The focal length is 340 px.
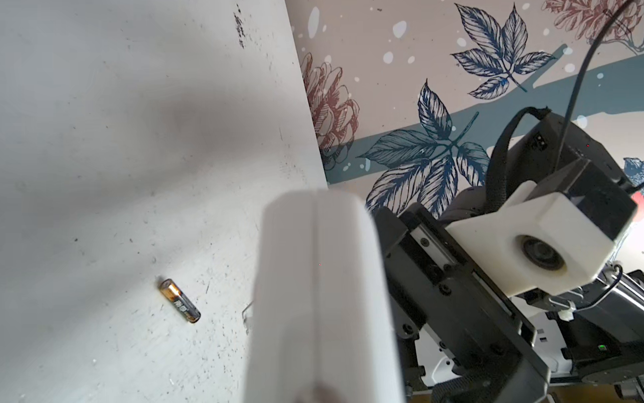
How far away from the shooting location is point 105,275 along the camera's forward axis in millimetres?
221

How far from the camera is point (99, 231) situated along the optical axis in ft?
0.728

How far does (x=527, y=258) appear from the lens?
0.511 ft

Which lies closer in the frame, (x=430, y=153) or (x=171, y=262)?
(x=171, y=262)

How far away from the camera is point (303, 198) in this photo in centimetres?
7.6

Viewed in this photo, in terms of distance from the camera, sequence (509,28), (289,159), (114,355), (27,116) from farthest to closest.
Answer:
1. (509,28)
2. (289,159)
3. (114,355)
4. (27,116)

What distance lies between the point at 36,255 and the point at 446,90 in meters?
0.742

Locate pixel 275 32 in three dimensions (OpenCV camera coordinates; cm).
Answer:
(-9.0, -30.4, 63.3)

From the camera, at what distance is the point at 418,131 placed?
0.764m

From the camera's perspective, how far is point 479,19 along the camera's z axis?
69.1cm

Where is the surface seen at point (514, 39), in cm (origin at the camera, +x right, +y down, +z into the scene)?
(39.7, -31.3, 67.9)

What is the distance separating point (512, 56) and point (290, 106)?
47.3cm

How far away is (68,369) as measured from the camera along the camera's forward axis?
19.1cm

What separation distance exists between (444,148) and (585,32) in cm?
32.8

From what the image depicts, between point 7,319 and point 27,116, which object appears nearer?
point 7,319

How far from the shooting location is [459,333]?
211mm

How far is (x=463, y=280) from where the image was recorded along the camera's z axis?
194 mm

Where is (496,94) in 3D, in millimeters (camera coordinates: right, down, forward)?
(372, -213, 705)

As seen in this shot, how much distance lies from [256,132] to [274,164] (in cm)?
6.0

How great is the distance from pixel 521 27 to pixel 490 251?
0.686 meters

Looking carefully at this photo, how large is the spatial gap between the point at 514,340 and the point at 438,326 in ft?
0.148

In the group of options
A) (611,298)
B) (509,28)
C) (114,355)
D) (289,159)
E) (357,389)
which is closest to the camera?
(357,389)

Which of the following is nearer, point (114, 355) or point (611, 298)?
point (114, 355)
